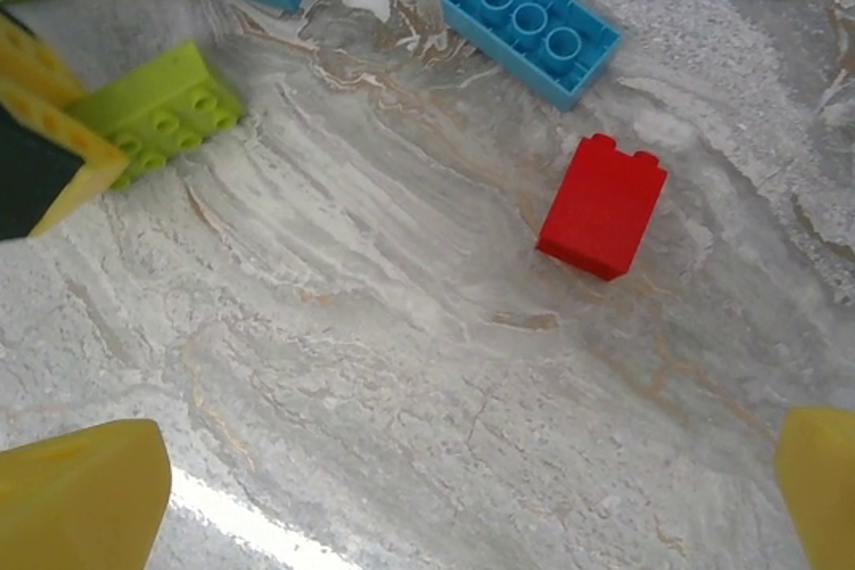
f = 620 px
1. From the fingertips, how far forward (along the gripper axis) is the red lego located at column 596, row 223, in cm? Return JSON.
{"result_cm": 11.7}
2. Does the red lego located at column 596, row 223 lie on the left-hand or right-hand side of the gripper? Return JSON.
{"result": "right"}
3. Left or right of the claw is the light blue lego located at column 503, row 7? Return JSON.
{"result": "right"}
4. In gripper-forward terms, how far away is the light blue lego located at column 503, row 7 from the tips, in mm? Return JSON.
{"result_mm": 175}
